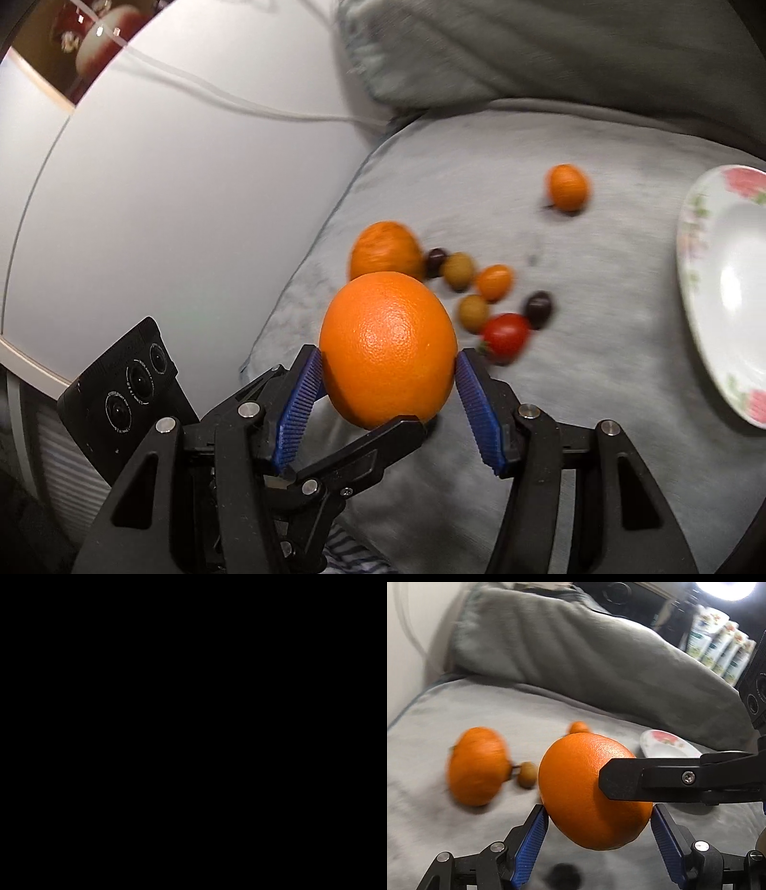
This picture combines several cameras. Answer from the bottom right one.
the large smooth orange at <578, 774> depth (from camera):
4 inches.
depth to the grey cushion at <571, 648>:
13 inches.
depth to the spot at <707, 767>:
2 inches.
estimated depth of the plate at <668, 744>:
14 inches.
